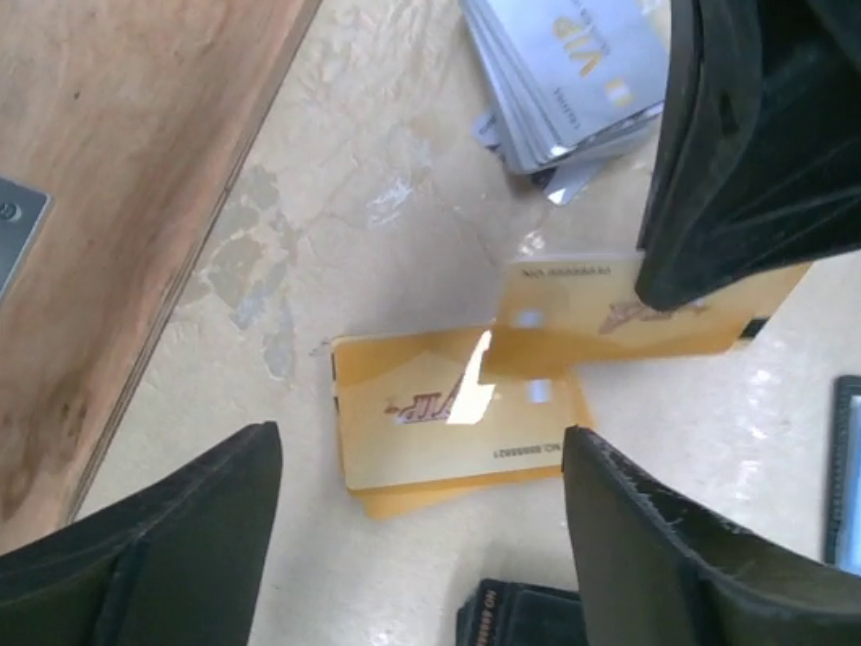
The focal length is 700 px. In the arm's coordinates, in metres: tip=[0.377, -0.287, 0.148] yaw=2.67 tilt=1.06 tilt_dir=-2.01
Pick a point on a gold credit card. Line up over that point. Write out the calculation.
Gold credit card: at (436, 427)
Going straight down, the gripper lands at: (441, 459)
Error right in the picture ≈ -0.001 m
Error up in the picture ≈ 0.012 m
Picture right, in the arm's axes = (cos(yaw), sin(yaw)) = (cos(2.67), sin(2.67)) = (-0.891, 0.454)
Picture up, in the arm's axes = (-sin(yaw), cos(yaw)) = (-0.454, -0.891)
Move = error right × picture right + error up × picture up = -0.001 × (-0.891, 0.454) + 0.012 × (-0.454, -0.891) = (-0.005, -0.011) m
New position = tip + move = (0.377, -0.287) + (-0.005, -0.011) = (0.372, -0.298) m
Length of the move = √((-0.005)² + (-0.011)²) = 0.012 m
Lined up before moving (within 0.02 m)? 0.012 < 0.02, so yes
